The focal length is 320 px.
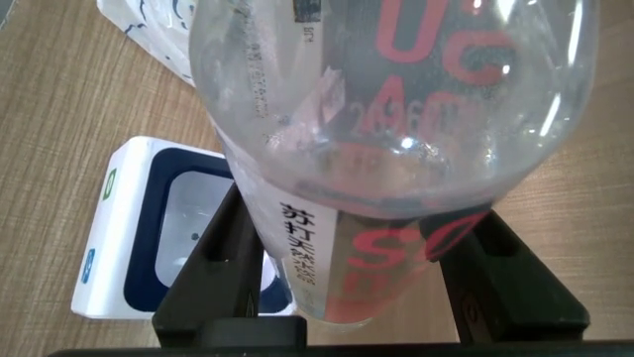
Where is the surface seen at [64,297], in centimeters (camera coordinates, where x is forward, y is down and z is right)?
(18.2, 6.7, -14.3)

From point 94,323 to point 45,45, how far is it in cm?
16.9

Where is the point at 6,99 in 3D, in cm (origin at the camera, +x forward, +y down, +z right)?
(17.8, -4.4, -17.3)

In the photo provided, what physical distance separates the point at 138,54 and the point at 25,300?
0.16 meters

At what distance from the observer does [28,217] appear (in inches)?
7.02

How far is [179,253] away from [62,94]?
11.9 centimetres

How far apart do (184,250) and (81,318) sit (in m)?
0.07

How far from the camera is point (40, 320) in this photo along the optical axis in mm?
174

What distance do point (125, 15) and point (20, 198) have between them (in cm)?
13.6

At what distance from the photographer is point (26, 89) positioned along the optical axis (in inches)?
7.23

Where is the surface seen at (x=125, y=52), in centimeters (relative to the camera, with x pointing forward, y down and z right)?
(21.8, -8.6, -13.1)

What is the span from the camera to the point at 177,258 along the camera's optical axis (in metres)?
0.20

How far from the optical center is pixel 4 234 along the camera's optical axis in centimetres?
17.1

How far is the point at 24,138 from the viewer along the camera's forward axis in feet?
0.59

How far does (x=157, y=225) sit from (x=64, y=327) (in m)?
0.07

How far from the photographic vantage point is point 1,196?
17.2 centimetres

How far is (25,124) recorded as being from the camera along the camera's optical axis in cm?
18.1

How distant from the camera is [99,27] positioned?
21.2 cm
